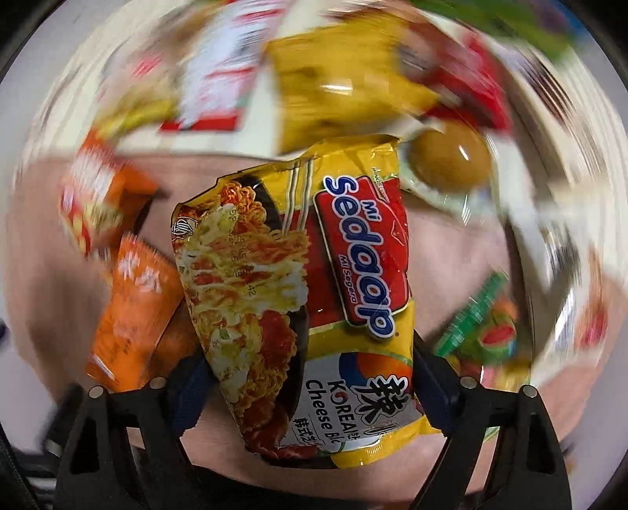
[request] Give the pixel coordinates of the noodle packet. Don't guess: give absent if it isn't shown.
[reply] (310, 298)
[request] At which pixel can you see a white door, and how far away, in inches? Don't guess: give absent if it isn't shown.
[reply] absent
